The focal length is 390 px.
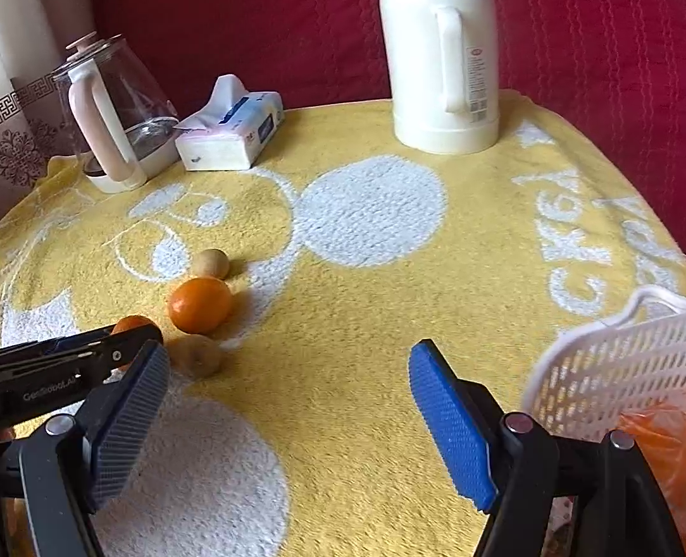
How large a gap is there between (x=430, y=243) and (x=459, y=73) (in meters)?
0.155

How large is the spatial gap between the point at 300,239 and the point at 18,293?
30.6 cm

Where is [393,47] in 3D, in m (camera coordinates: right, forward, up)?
(0.060, 0.345, 0.232)

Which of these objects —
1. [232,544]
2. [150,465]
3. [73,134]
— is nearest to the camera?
[232,544]

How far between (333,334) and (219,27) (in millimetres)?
893

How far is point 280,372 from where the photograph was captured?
0.746 feet

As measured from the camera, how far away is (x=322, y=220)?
1.052 ft

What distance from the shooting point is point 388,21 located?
326 mm

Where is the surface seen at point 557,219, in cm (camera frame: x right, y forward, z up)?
(18.2, 28.9, 4.5)

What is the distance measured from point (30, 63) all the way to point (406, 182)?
0.891m

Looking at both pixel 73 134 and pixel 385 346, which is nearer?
pixel 385 346

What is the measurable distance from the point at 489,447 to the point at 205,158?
424mm

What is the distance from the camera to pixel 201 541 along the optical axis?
0.507 ft

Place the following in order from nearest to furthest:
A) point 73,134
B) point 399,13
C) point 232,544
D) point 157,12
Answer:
1. point 232,544
2. point 399,13
3. point 73,134
4. point 157,12

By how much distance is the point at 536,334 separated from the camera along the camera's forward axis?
0.221 meters

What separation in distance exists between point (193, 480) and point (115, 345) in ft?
0.279

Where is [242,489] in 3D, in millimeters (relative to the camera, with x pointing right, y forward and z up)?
(-48, 176, -111)

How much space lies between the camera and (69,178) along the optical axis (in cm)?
45.8

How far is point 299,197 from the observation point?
355 millimetres

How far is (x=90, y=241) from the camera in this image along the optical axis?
35.0cm

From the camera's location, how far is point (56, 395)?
0.124 m

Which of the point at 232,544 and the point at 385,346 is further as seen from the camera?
the point at 385,346

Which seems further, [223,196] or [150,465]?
[223,196]
